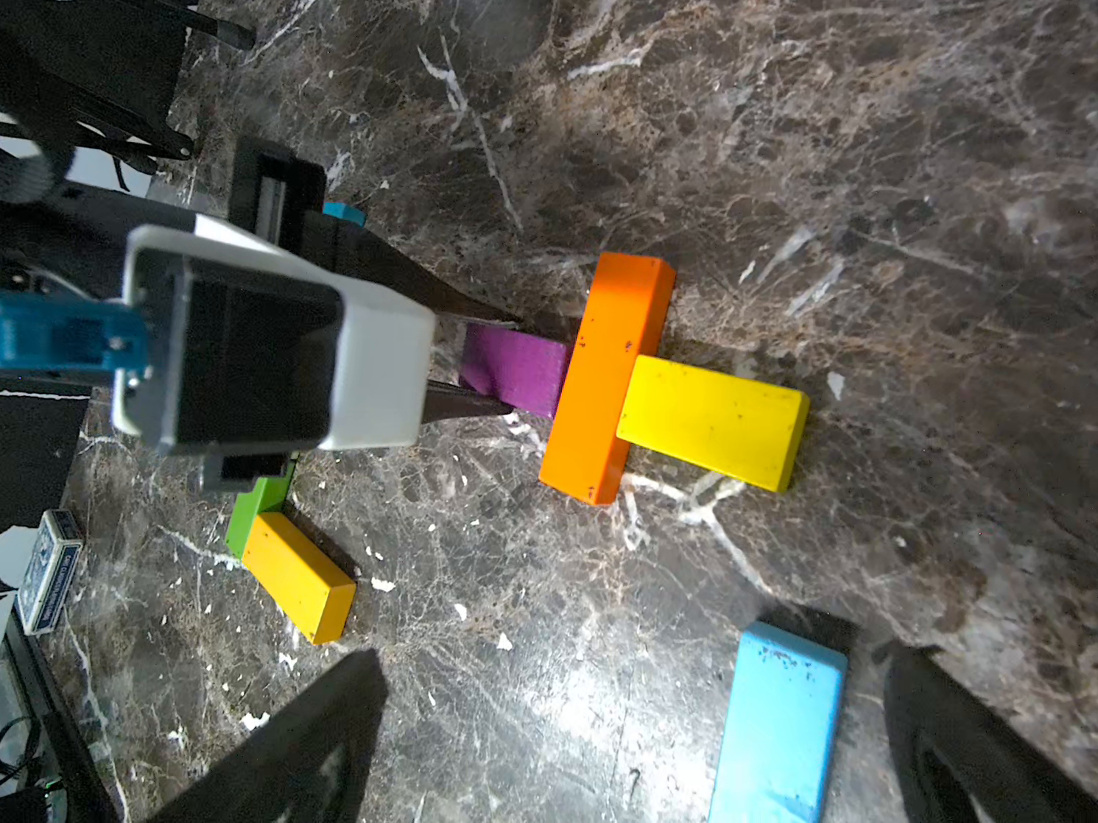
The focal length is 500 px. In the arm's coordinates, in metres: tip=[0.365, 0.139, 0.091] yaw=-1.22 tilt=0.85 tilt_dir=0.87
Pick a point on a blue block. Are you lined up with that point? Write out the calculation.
Blue block: at (779, 721)
Going straight down, the gripper lands at: (745, 615)
Offset right in the image ≈ 0.012 m
Offset up in the image ≈ -0.023 m
Image right, in the arm's axes = (cos(yaw), sin(yaw)) = (cos(-1.22), sin(-1.22)) = (0.344, -0.939)
Image up, in the arm's axes = (-sin(yaw), cos(yaw)) = (0.939, 0.344)
Move = offset right · image right + offset up · image up = 0.012 · (0.344, -0.939) + (-0.023) · (0.939, 0.344) = (-0.017, -0.019) m
Target = tip + move = (0.365, 0.139) + (-0.017, -0.019) = (0.348, 0.120) m
Distance to move = √((-0.017)² + (-0.019)²) = 0.025 m
Lined up (within 0.02 m)? 0.025 ≥ 0.02, so no
